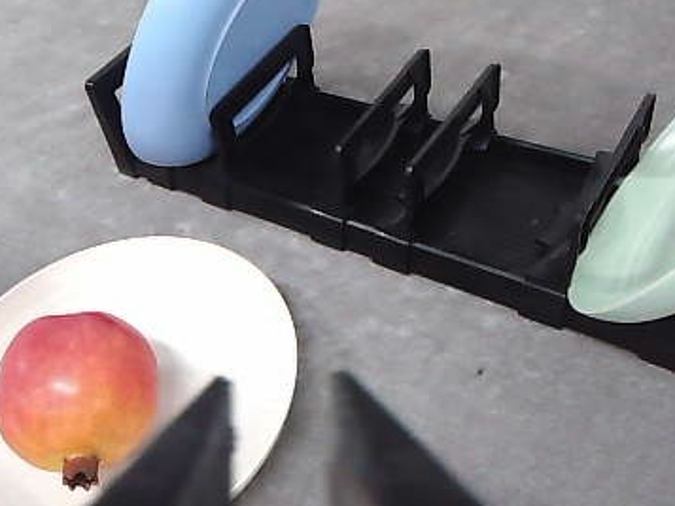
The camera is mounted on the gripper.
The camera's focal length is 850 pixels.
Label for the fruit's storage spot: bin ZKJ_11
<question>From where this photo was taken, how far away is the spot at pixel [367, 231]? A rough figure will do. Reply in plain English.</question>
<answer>Somewhere near 495 mm.</answer>
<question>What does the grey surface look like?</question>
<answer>It has a mottled, cloudy pattern in shades of grey.</answer>
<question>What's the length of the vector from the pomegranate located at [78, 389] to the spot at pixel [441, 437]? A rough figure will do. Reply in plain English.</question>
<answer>Looks like 174 mm.</answer>
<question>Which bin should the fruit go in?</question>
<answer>Bin ZKJ_11</answer>
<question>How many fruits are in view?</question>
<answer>One</answer>
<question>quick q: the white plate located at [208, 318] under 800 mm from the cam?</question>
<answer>Yep.</answer>
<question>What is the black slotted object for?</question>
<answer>Holding dishes upright</answer>
